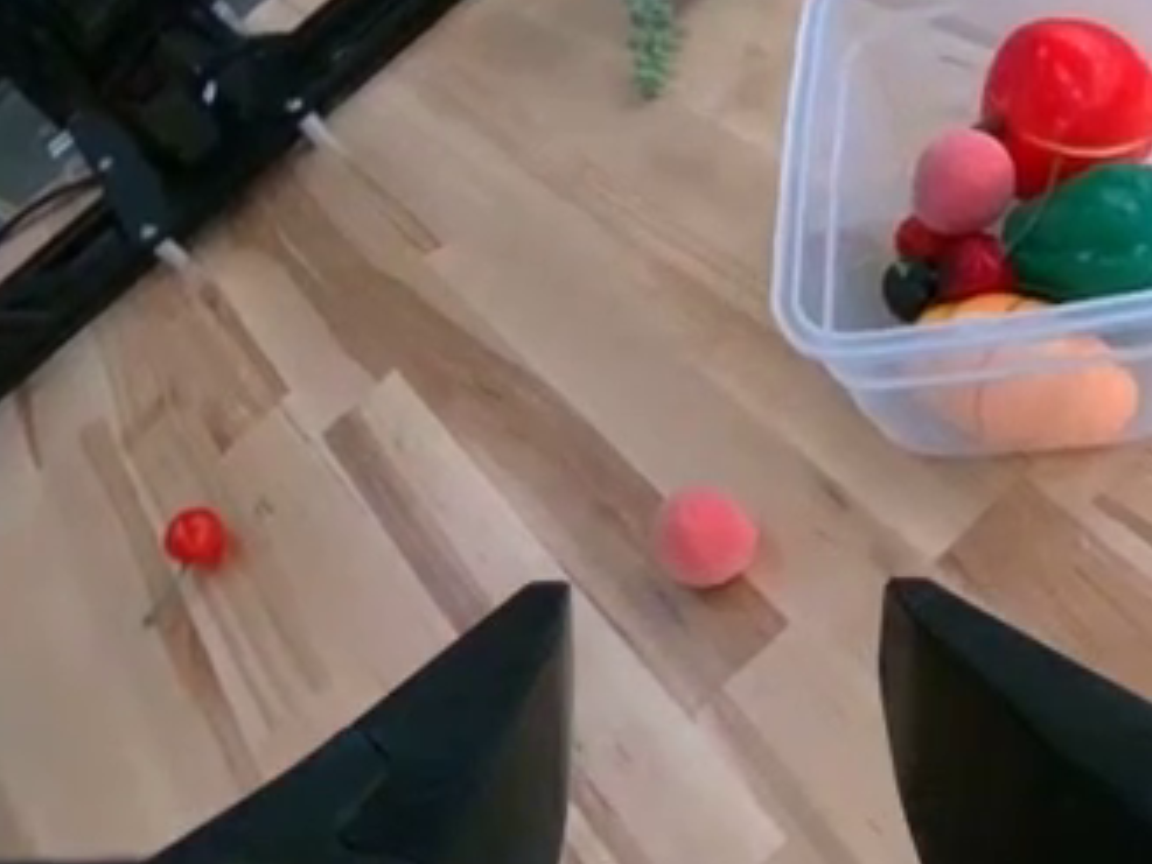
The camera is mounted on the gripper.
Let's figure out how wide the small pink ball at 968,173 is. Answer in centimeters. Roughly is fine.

roughly 3 centimeters

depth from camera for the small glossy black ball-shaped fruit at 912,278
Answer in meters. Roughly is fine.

Around 0.38 meters.

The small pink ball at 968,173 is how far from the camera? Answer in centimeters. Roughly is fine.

Somewhere near 37 centimeters.

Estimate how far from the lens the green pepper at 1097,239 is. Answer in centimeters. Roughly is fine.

Depth: 34 centimeters.

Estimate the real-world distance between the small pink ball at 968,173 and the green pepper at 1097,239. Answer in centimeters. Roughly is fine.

I get 5 centimeters.

